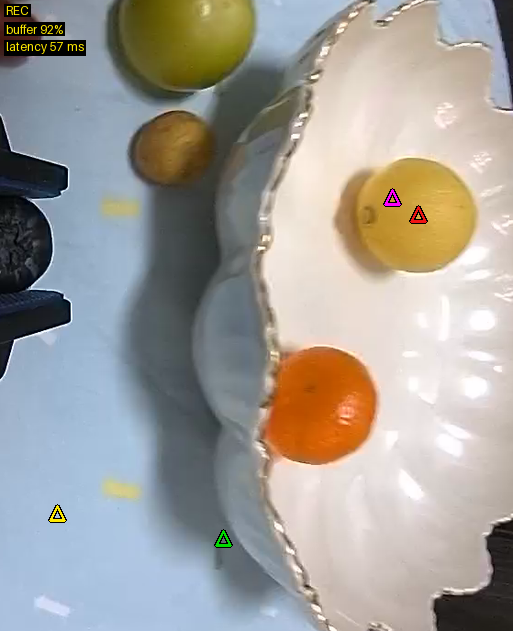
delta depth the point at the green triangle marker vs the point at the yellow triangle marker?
roughly 5.0 centimetres
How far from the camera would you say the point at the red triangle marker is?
roughly 23.2 centimetres
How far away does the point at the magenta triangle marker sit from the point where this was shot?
roughly 23.5 centimetres
